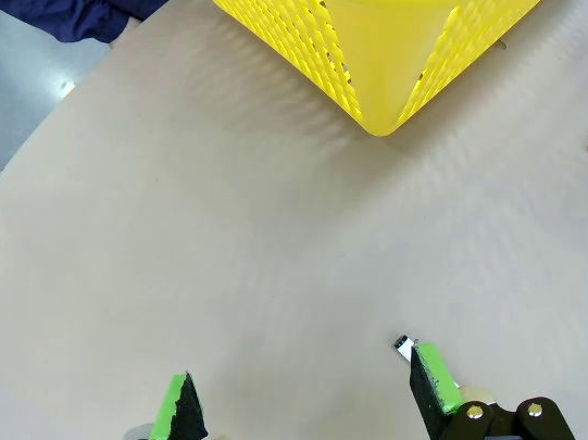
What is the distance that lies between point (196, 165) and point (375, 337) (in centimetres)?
16.9

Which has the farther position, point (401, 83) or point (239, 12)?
point (239, 12)

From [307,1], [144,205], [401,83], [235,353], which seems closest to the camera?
[307,1]

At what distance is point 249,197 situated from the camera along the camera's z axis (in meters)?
0.264

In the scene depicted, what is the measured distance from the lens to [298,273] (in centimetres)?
24.9

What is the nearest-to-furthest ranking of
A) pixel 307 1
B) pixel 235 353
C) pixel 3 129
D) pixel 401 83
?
1. pixel 307 1
2. pixel 401 83
3. pixel 235 353
4. pixel 3 129

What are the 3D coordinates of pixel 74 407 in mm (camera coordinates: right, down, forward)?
(-173, 148, 252)

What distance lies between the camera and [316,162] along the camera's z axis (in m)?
0.262

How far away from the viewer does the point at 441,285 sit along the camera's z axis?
9.23 inches

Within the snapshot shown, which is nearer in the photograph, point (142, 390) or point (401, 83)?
point (401, 83)

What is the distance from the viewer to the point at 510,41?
10.19 inches

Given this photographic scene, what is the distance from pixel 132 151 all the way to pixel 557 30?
0.368 metres

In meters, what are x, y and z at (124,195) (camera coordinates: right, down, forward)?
(-0.128, -0.020, 0.279)

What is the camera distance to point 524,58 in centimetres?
25.5

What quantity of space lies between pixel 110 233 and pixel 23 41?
2030mm

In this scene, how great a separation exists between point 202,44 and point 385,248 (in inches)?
8.45

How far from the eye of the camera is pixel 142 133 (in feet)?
0.942

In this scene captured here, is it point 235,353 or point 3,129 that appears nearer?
point 235,353

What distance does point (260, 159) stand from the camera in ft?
0.879

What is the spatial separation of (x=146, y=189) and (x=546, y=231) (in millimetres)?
286

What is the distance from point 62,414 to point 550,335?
0.370 metres

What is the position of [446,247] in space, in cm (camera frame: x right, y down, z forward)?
(9.7, 1.7, 23.9)

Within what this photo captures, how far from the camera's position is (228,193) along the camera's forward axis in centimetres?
26.6
